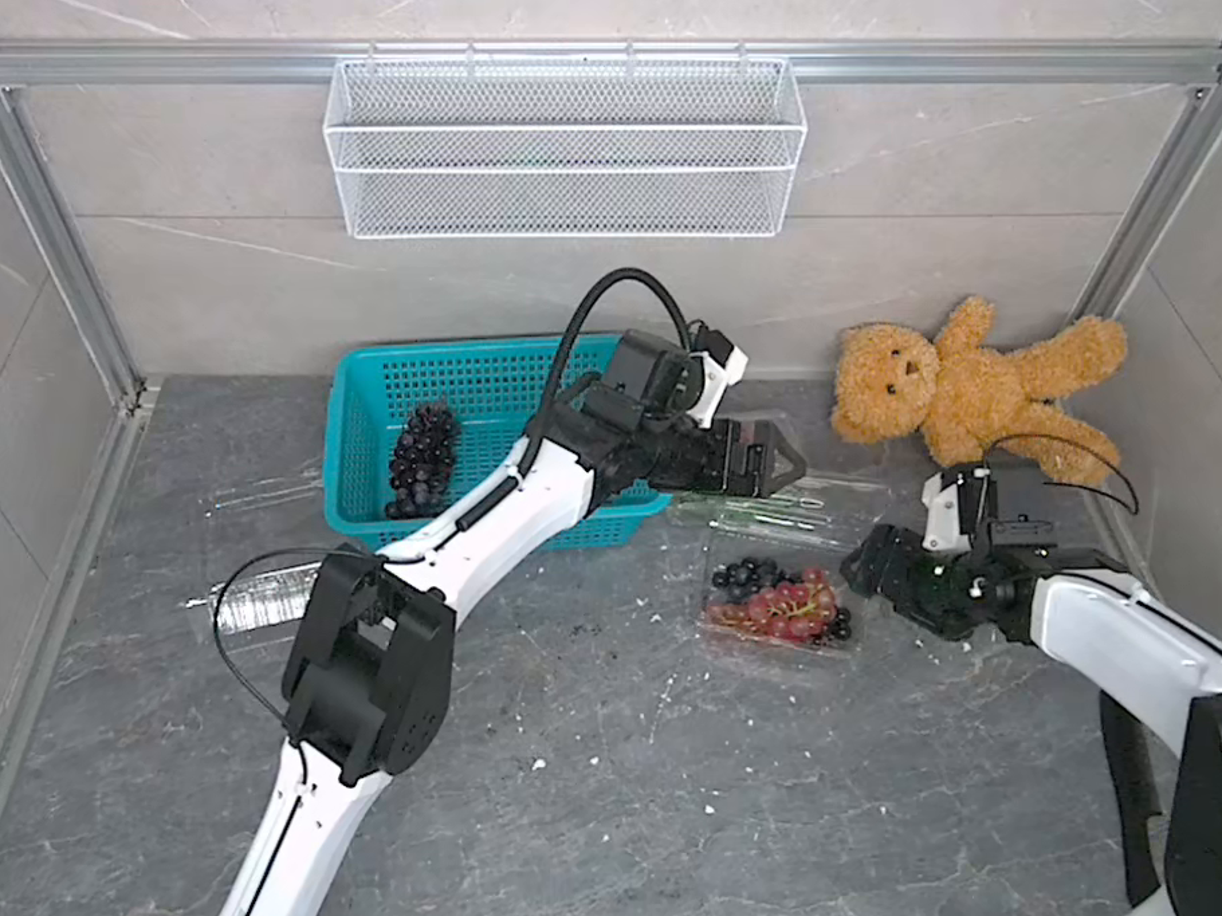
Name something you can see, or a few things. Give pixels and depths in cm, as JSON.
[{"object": "white wire mesh shelf", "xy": [415, 161], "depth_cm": 90.0}]
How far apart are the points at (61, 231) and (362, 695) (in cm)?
73.2
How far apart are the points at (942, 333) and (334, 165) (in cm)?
73.1
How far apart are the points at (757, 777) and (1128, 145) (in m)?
0.757
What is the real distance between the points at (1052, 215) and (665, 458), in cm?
59.7
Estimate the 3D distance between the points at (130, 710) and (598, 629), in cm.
46.9
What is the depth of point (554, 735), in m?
0.936
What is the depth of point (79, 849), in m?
0.870
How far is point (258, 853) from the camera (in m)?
0.639
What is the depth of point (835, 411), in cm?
116.9
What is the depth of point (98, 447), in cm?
123.3
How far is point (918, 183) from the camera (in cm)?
105.8
